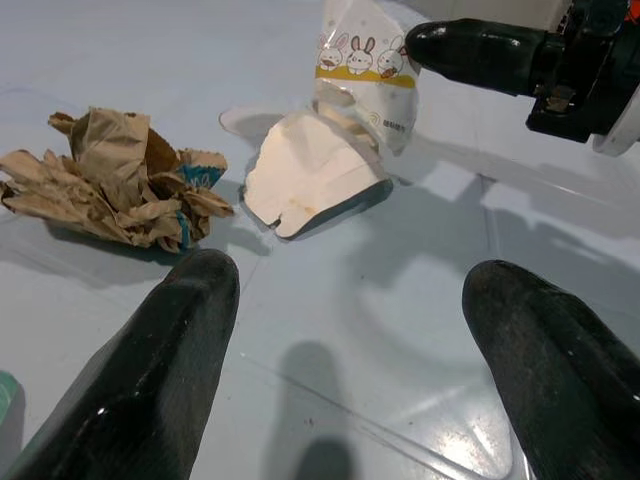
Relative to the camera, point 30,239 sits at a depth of 0.169 m.
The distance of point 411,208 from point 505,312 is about 0.158 m.
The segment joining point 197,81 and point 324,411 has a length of 0.273 m.
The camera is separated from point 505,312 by 0.083 m.
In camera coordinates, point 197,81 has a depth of 0.315 m.
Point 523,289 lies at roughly 0.080 m from the camera.
